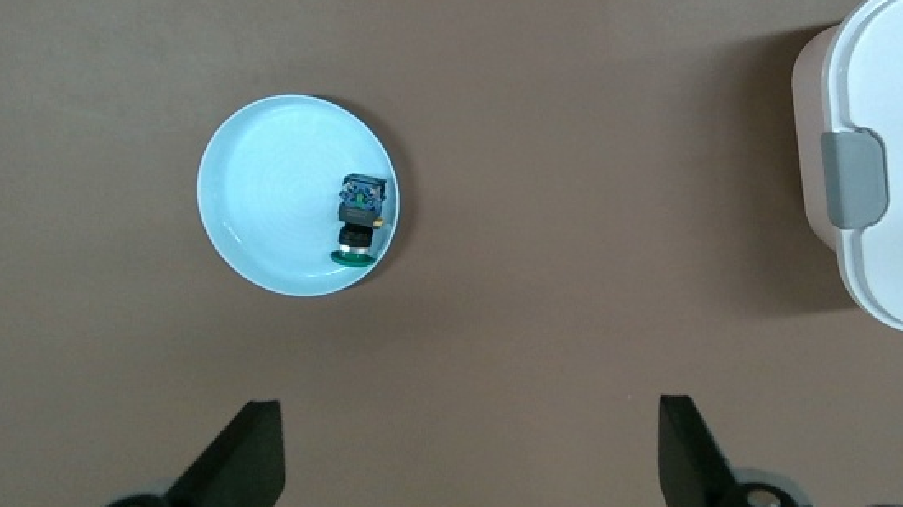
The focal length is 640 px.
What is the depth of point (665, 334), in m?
0.592
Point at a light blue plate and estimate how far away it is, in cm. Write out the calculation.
Position in the image: (277, 160)
Edges: (297, 96), (297, 295)
Size in the image = 295 - 96 = 199 px
Physical size ~ 18.3 cm
Distance from the camera = focal length * physical size / size in the image = 640 * 18.3 / 199 = 58.9 cm
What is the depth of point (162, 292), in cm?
61.0
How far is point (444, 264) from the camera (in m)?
0.591
